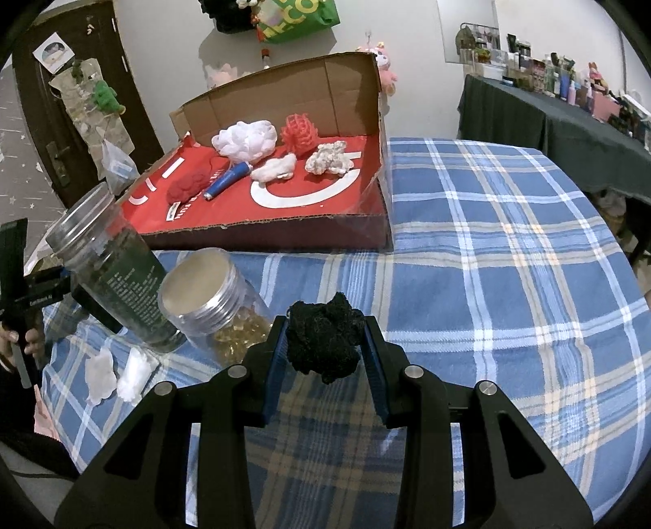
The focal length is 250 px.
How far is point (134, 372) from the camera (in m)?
0.13
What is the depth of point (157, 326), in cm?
14.6
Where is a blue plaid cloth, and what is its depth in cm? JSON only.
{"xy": [488, 265], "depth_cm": 15.8}
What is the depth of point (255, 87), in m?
0.33
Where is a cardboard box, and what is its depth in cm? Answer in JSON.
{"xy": [285, 240], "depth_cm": 19.0}
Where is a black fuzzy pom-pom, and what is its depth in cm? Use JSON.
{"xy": [323, 337], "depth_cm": 9.5}
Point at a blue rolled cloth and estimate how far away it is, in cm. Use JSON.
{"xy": [228, 179], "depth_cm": 31.3}
